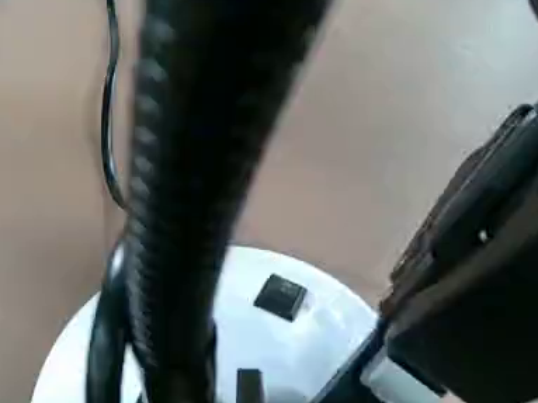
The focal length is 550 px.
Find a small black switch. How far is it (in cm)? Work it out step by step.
Location: (281, 296)
Edge pixels: (262, 288), (300, 306)
Apparent size = √((300 − 262)² + (306 − 288)²) = 42 px
True size ≈ 1.7 cm
Distance from the camera = focal length × true size ÷ apparent size = 550 × 1.7 ÷ 42 = 22.3 cm
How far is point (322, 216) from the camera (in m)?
0.266
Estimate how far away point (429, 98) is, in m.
0.330
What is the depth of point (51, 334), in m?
0.216
